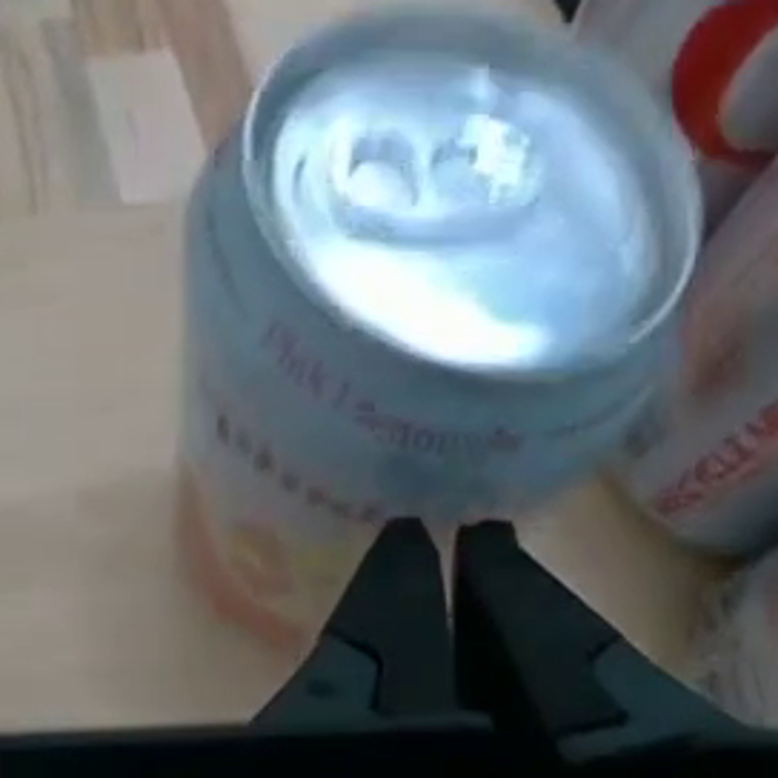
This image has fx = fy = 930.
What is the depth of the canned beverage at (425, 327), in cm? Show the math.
Real size ≈ 5.7 cm
Endpoints: (187, 321), (653, 333)
Size in the image = sqrt((653 - 187)^2 + (333 - 321)^2) = 466 px
Depth = focal length * real size / size in the image = 930 * 5.7 / 466 = 11.4 cm
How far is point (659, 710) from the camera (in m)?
0.066
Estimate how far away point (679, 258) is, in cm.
11.2
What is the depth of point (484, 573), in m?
0.091
